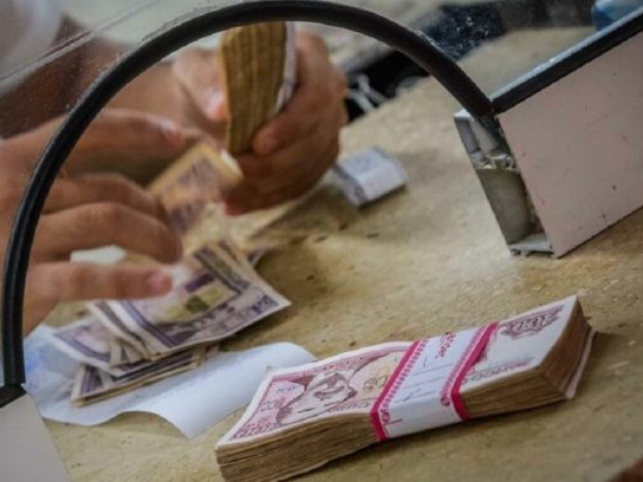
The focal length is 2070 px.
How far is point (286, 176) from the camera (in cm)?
112.2
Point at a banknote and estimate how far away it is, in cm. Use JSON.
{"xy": [380, 360], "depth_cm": 83.5}
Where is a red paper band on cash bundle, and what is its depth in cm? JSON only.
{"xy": [428, 384], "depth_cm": 79.2}
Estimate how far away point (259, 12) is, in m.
0.855
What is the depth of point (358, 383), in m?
0.824
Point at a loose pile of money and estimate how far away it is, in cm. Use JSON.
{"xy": [167, 324], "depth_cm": 101.4}
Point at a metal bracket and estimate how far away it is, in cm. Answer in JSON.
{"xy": [502, 186], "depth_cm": 90.8}
